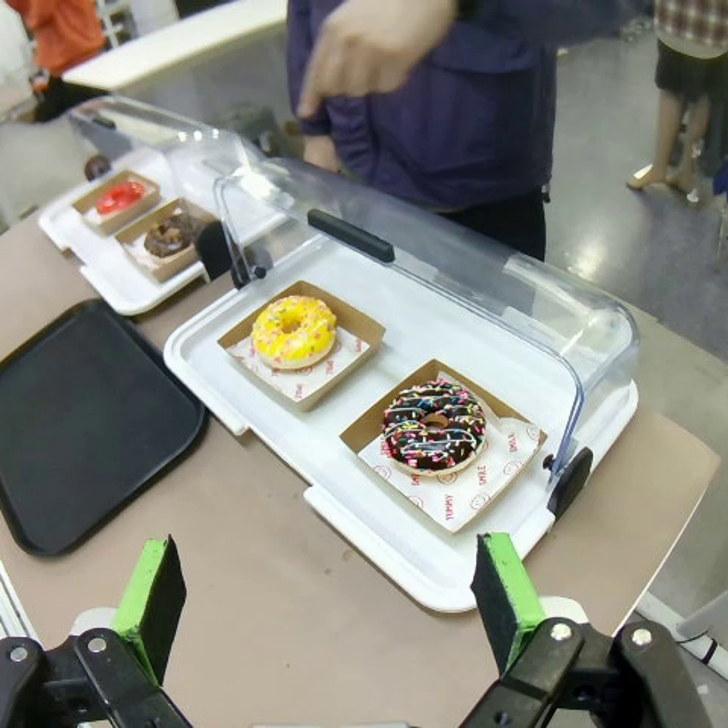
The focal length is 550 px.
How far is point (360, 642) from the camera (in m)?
0.405
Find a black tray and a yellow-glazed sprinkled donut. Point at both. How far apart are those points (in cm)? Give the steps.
Black tray: at (81, 416), depth ≈ 59.1 cm
Yellow-glazed sprinkled donut: at (293, 334), depth ≈ 57.8 cm
Offset in the image plane ≈ 27.7 cm
Depth offset = 59.1 - 57.8 = 1.3 cm
Total distance = sqrt(offset in the image plane^2 + depth offset^2) = sqrt(27.7^2 + 1.3^2) = 27.7 cm
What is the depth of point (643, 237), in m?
2.053
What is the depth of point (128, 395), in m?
0.604
